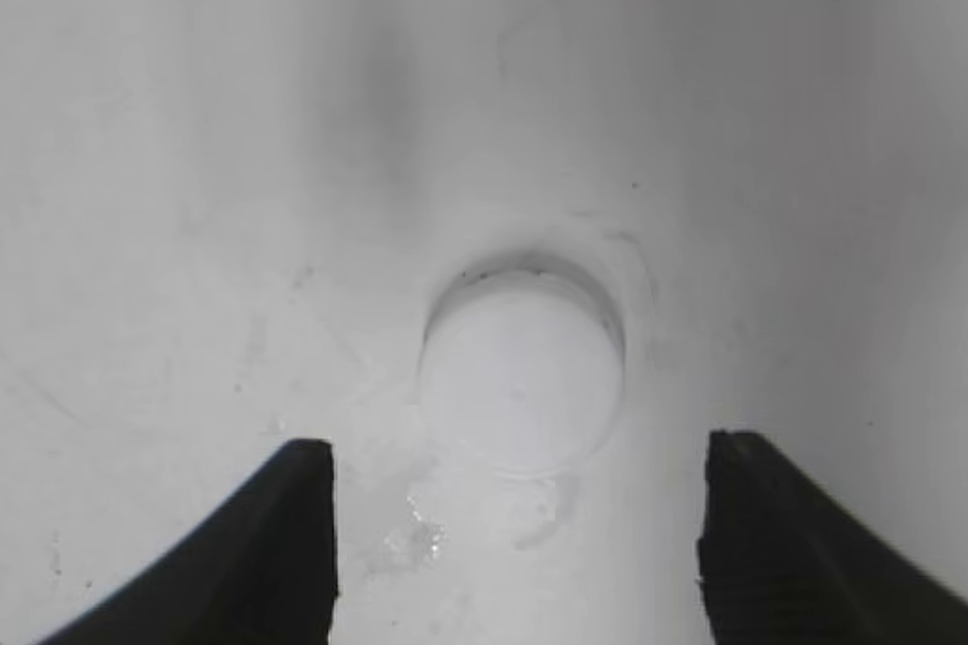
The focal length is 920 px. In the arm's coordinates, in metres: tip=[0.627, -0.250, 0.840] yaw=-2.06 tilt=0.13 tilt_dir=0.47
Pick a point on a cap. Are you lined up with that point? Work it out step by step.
Cap: at (522, 366)
Where the gripper would land: (546, 362)
Error right in the image ~ -0.004 m
Error up in the image ~ -0.001 m
Image right, in the arm's axes = (cos(yaw), sin(yaw)) = (cos(-2.06), sin(-2.06)) = (-0.470, -0.883)
Image up, in the arm's axes = (-sin(yaw), cos(yaw)) = (0.883, -0.470)
Move = error right * image right + error up * image up = -0.004 * (-0.470, -0.883) + (-0.001) * (0.883, -0.470) = (0.001, 0.004) m
Goal = tip + move = (0.627, -0.250) + (0.001, 0.004) = (0.628, -0.246) m
Distance to move = sqrt(0.001**2 + 0.004**2) = 0.004 m
Lined up (within 0.02 m)? 0.004 < 0.02, so yes
